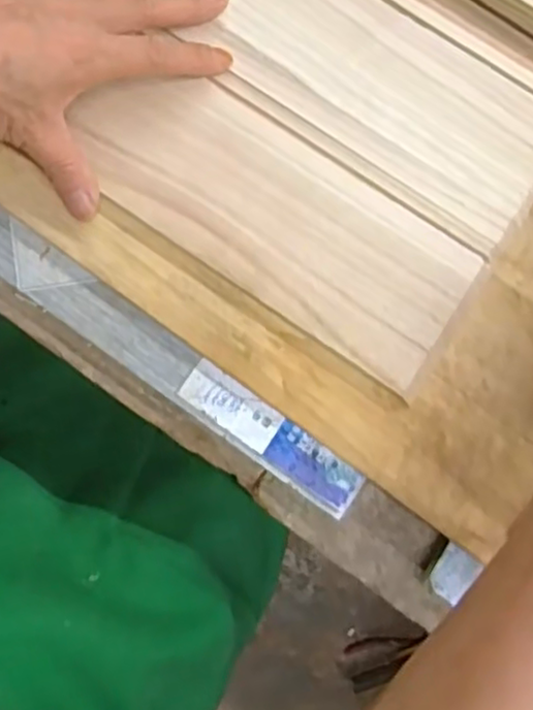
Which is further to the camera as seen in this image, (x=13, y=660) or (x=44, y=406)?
(x=44, y=406)

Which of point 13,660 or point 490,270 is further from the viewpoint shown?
point 490,270

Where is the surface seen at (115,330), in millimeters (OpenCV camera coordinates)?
(-79, -13, 366)

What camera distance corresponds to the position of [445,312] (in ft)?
1.229

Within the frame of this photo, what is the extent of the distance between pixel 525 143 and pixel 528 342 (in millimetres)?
107

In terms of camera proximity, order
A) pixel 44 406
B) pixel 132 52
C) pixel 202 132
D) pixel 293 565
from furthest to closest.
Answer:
1. pixel 293 565
2. pixel 44 406
3. pixel 202 132
4. pixel 132 52

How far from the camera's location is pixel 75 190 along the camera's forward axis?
0.346m

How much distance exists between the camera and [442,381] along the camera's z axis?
0.379m

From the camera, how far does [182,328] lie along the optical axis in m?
0.368

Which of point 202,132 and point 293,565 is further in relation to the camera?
point 293,565

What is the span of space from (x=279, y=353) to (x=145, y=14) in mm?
186

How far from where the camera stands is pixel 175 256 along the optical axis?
1.197 ft

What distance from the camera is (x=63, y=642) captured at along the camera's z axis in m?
0.361

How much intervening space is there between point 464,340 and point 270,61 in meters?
0.181

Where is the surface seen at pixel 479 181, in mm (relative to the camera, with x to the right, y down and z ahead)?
(113, -94, 387)

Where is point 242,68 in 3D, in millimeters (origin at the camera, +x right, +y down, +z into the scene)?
(-13, -155, 373)

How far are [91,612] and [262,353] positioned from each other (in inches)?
6.31

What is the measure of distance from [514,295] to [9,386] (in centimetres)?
31.4

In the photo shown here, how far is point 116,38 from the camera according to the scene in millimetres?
327

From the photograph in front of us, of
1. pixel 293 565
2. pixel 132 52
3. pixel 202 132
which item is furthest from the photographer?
pixel 293 565

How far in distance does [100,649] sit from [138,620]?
2.5 cm

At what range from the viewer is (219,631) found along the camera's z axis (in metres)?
0.412

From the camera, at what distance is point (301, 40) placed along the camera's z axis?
0.380m
